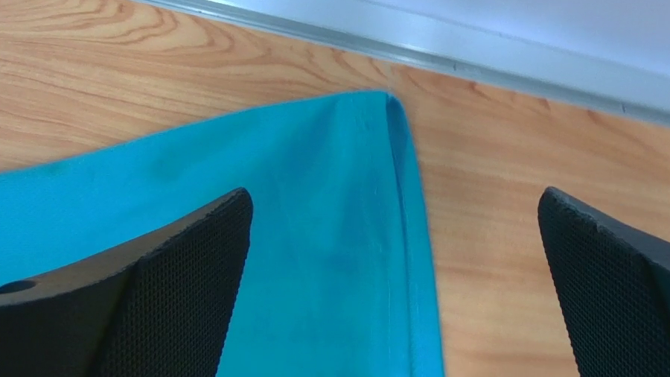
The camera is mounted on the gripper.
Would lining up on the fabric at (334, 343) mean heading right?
No

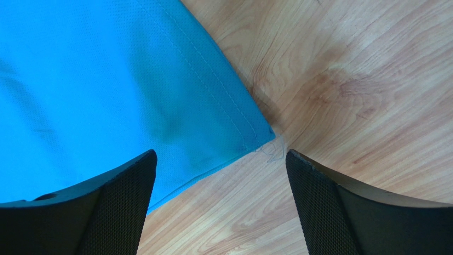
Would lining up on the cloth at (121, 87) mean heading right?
No

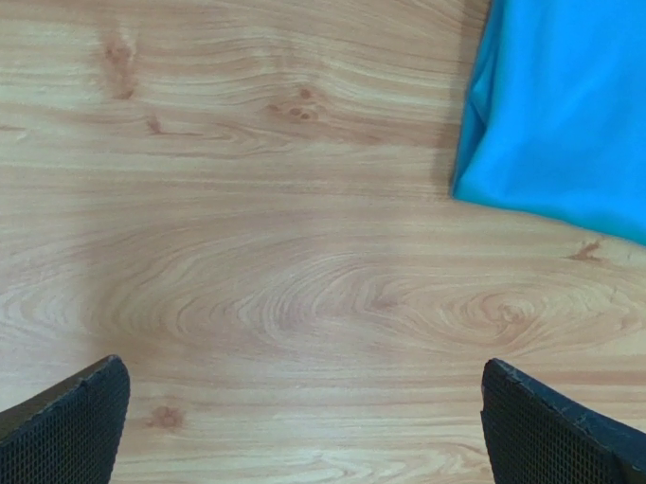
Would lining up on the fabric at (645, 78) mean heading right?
Yes

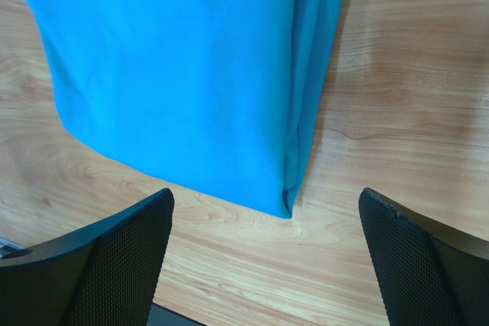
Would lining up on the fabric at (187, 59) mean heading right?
No

